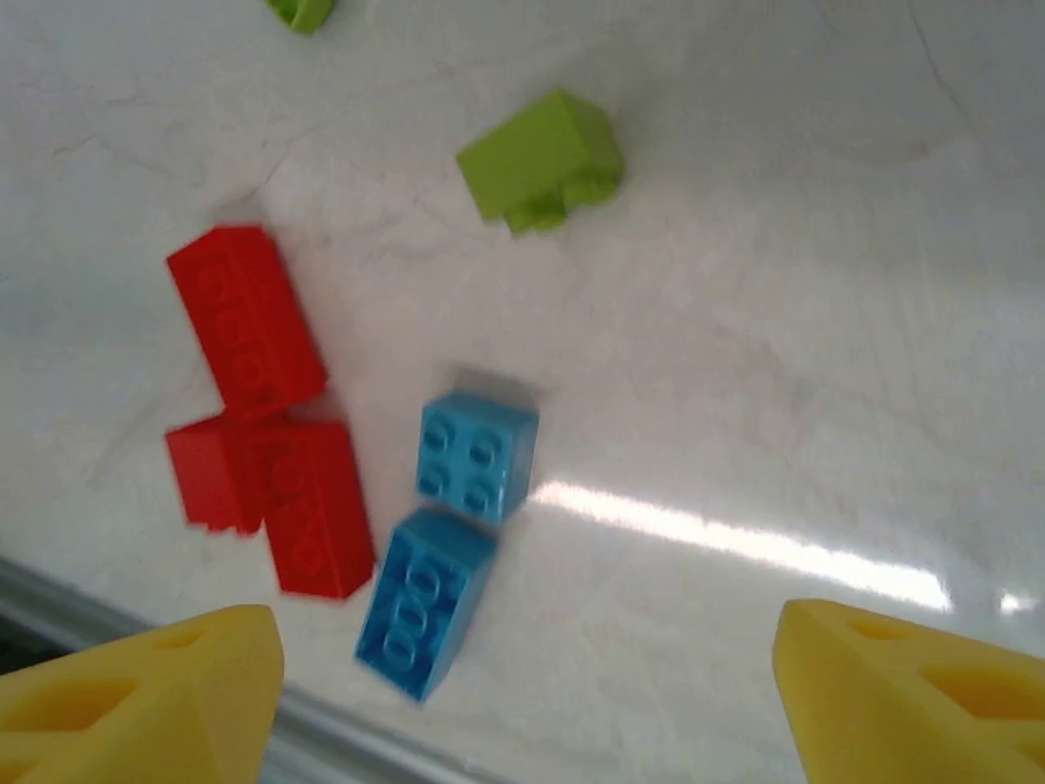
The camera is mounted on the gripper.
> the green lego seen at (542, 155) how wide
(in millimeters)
28 millimeters
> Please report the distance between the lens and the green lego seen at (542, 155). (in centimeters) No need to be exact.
15 centimeters
